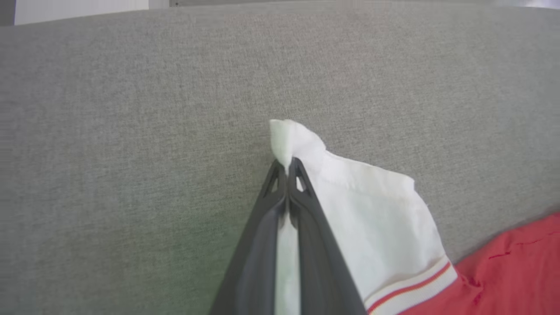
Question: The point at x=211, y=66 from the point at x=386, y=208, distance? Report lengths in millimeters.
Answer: 148 mm.

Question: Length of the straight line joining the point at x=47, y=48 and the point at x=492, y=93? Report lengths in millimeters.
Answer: 340 mm.

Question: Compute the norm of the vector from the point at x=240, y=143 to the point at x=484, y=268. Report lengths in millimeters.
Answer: 186 mm.

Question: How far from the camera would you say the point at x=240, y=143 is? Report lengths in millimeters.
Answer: 130 mm.

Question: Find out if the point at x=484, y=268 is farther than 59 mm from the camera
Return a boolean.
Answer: True

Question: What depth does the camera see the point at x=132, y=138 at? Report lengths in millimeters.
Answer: 121 mm.

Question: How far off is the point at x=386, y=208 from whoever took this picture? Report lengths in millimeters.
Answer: 138 mm.

